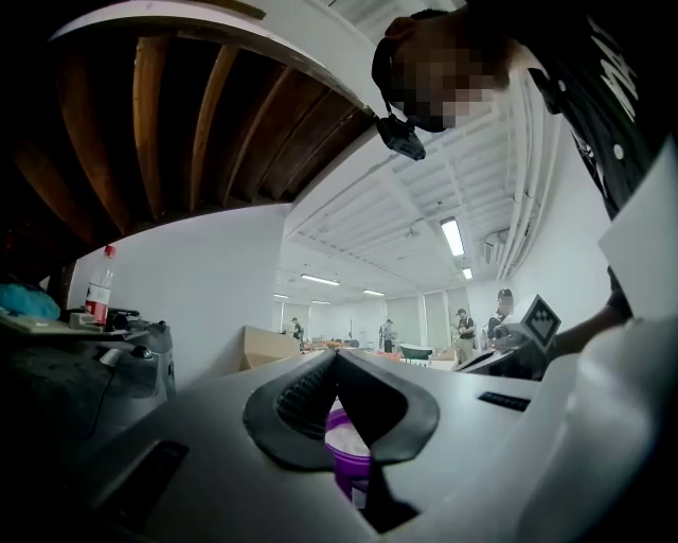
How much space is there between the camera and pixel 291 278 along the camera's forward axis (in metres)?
4.077

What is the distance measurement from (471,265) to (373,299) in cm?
308.9

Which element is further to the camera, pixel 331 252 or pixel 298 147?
pixel 331 252

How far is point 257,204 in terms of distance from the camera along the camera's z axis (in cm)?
141.5

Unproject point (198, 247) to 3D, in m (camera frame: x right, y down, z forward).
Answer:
(-1.082, -0.195, 1.043)

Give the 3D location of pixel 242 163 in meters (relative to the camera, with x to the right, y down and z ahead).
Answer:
(-0.684, -0.800, 0.953)

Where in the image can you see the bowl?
(346, 447)

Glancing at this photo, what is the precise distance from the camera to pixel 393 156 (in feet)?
3.393

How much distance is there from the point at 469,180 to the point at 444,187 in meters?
0.305

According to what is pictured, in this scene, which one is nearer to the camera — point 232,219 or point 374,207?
point 232,219

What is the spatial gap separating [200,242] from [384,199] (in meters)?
1.955

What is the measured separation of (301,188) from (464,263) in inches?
155.95

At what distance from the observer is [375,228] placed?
2.411 m

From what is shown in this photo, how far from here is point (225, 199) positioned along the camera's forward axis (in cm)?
109.3

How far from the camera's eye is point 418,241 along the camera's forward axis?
103.93 inches

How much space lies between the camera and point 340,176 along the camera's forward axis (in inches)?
49.39

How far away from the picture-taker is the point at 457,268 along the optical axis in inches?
135.76

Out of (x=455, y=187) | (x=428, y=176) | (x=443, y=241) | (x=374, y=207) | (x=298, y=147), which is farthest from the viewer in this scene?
(x=443, y=241)
